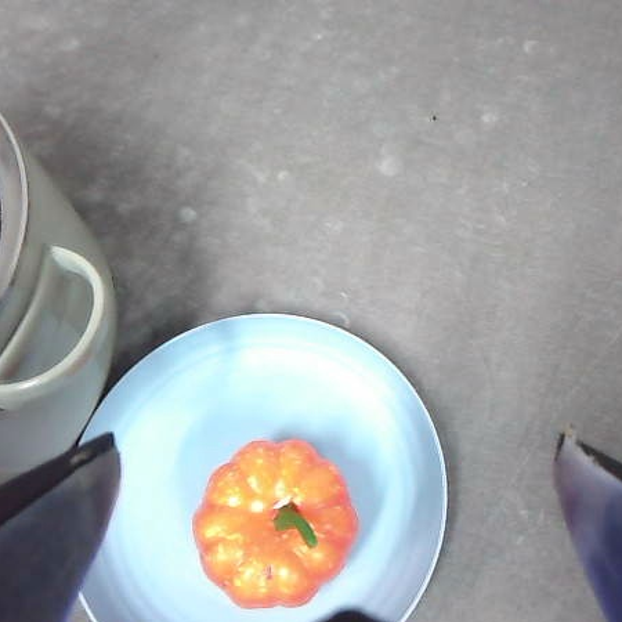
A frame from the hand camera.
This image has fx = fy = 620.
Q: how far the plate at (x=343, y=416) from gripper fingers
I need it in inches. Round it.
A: roughly 9 inches
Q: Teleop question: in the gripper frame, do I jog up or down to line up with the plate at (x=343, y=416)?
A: down
